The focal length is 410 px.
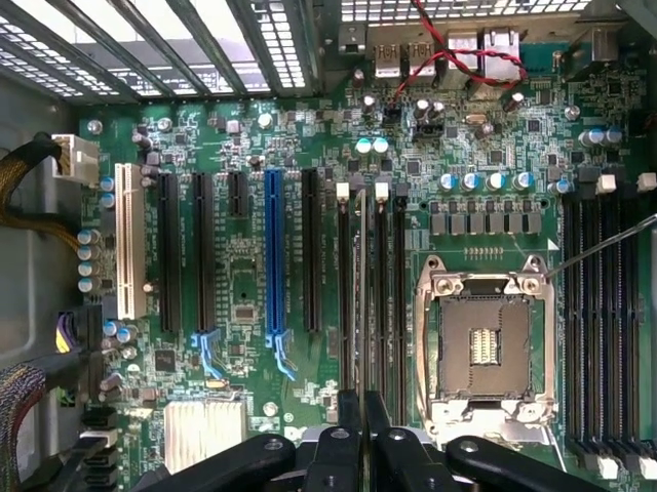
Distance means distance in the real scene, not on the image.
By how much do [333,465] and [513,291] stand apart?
174 mm

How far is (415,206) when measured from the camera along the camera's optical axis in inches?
8.93

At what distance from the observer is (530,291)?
219 mm

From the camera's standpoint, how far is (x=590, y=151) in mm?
222

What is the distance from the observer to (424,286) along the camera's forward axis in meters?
0.225

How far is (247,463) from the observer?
85mm

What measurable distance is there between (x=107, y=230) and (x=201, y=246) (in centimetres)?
5.7

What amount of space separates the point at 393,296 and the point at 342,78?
127 millimetres

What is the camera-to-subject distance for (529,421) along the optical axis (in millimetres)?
220

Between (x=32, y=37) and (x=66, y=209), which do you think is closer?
(x=32, y=37)

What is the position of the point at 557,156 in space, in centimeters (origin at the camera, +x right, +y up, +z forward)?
(12.8, 5.3, 22.3)

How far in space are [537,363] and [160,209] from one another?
0.745 feet

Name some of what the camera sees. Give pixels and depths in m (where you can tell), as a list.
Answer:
- bare CPU socket (482, 344): 0.225 m
- ram (361, 286)

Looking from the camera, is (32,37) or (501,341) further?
(501,341)

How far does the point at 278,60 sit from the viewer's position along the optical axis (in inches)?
7.32

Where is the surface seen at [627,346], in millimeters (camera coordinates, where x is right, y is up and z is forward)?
(163, -52, 216)

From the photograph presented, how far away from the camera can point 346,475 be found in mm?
81
